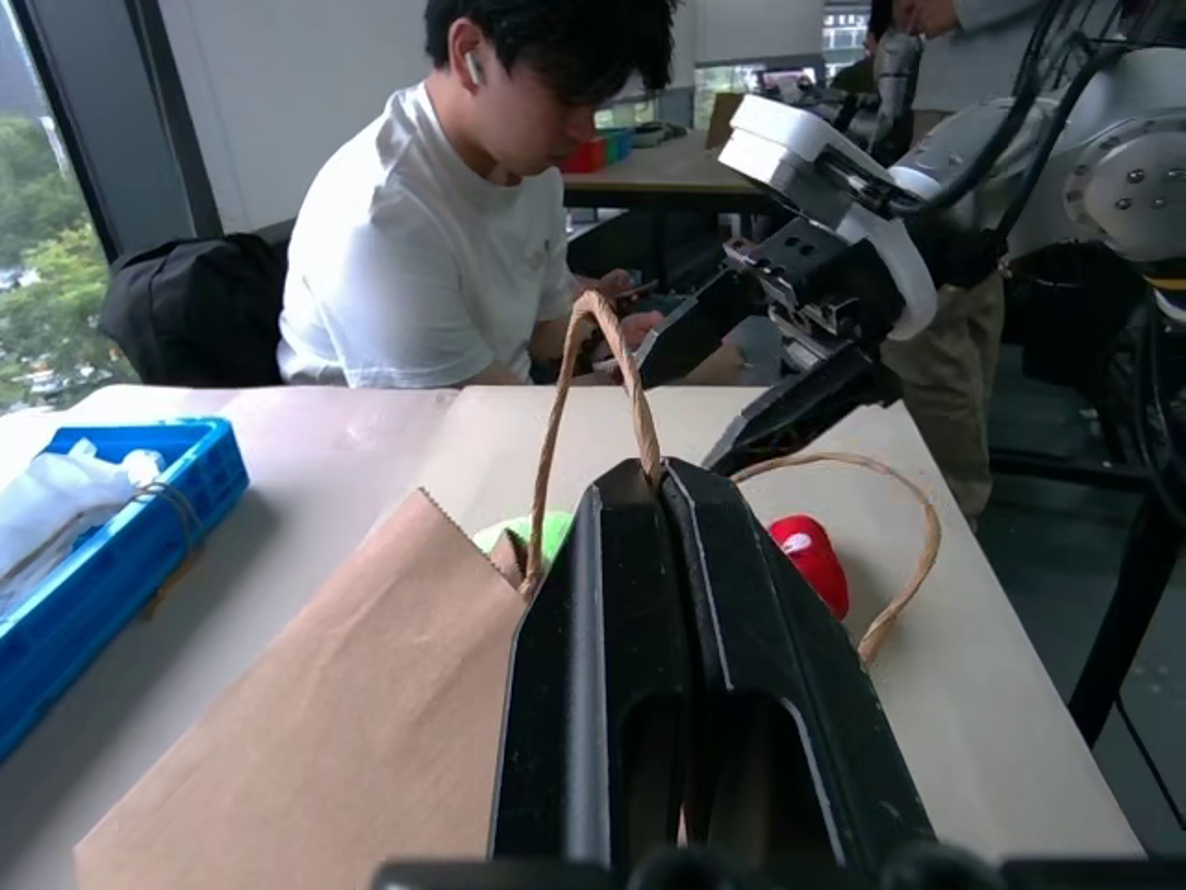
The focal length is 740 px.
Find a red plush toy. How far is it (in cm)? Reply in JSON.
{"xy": [801, 536], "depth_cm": 40.1}
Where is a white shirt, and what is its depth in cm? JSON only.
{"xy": [427, 267], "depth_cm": 76.2}
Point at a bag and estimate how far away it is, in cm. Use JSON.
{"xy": [191, 310], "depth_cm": 86.9}
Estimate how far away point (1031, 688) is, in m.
0.342
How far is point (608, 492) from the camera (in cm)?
8.3
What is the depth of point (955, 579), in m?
0.398
